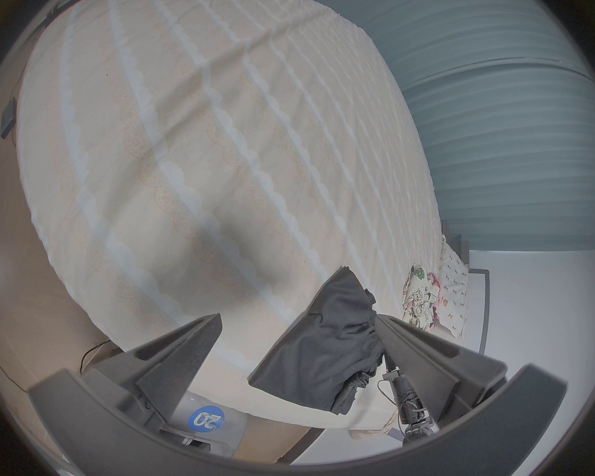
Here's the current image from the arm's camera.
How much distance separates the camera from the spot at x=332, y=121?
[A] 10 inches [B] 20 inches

A

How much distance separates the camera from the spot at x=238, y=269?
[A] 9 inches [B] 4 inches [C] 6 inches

C

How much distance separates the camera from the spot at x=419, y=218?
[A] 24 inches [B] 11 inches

A

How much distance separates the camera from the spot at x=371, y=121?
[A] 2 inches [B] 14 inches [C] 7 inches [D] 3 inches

B

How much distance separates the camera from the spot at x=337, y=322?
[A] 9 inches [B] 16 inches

A

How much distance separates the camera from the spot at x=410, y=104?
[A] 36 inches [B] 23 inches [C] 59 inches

A

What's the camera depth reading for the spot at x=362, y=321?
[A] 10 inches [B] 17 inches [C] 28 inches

A

